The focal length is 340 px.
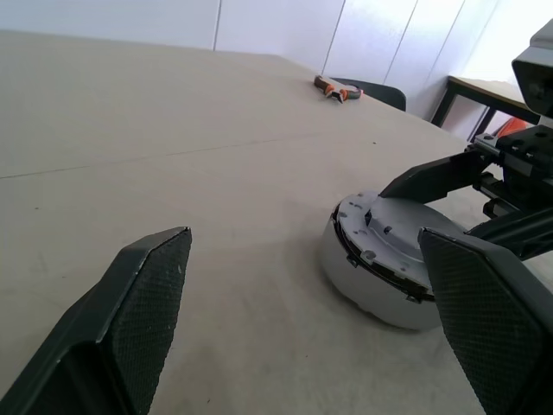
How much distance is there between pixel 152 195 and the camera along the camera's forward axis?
24.1 centimetres

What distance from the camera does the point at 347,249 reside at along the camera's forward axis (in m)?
0.188

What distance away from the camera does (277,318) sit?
180 mm

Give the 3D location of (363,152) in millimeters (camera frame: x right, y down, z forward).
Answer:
(106, -69, 412)

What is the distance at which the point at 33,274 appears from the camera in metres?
0.164

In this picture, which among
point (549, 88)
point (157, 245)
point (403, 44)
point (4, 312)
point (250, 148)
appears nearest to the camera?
point (157, 245)

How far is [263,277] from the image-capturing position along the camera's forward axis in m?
0.201

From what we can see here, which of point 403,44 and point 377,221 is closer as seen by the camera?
point 377,221

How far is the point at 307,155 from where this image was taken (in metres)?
0.364

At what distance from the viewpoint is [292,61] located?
0.809 m

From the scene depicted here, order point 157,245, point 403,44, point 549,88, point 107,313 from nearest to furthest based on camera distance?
point 107,313
point 157,245
point 549,88
point 403,44

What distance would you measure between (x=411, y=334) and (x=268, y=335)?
0.282 feet

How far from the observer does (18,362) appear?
131 mm

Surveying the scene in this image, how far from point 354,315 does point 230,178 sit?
0.151 metres

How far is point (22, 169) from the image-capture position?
23.0cm

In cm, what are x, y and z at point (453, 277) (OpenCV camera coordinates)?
(4.5, 1.8, 8.5)

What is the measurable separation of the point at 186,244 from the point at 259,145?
265mm

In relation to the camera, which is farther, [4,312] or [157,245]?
[4,312]

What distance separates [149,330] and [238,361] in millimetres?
93

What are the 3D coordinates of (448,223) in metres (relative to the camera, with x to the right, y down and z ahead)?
(0.106, 0.009, 0.207)

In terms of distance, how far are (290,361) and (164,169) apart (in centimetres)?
18.3

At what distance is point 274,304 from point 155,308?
0.389 ft
